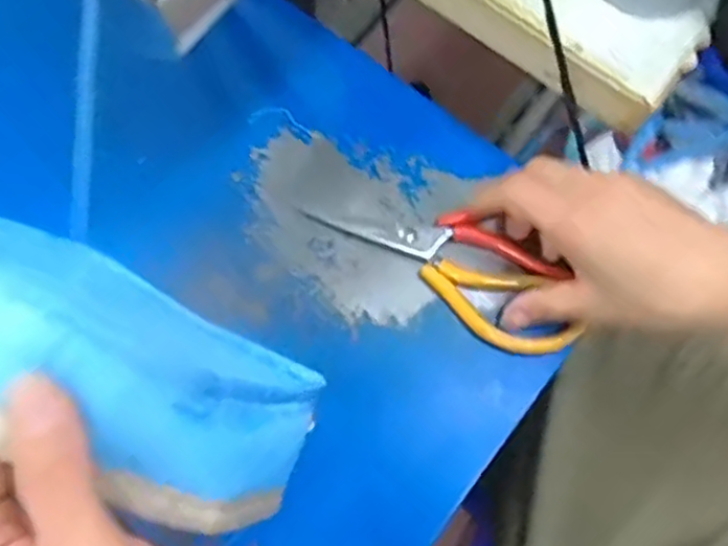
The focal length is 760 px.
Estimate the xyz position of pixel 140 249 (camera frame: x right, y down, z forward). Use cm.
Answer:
(-14.3, -1.5, 48.6)

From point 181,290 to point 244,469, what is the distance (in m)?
0.236

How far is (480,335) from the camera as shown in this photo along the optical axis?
47.5 cm

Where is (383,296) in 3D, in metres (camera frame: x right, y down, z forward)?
(0.012, 0.015, 0.489)

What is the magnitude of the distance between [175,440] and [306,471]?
24.2 centimetres

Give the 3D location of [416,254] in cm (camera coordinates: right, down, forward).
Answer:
(3.4, -1.2, 48.9)

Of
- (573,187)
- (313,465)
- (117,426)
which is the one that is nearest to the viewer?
(117,426)

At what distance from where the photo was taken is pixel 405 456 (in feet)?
1.570

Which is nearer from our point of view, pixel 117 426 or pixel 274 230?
pixel 117 426

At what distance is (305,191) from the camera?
1.649 ft

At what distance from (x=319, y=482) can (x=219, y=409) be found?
23.4cm

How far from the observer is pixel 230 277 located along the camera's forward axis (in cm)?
48.8

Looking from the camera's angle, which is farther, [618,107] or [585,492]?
[585,492]

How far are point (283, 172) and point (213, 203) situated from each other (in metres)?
0.051

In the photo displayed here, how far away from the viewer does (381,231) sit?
49.4cm

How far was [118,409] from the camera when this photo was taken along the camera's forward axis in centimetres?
23.9

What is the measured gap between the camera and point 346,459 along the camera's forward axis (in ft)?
1.564

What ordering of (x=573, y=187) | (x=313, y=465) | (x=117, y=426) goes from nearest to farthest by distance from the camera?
(x=117, y=426)
(x=573, y=187)
(x=313, y=465)

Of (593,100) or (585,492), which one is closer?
(593,100)

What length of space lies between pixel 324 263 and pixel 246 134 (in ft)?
0.344

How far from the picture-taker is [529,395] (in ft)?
1.537

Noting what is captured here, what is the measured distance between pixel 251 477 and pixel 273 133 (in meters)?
0.296

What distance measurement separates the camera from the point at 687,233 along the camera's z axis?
0.403 metres
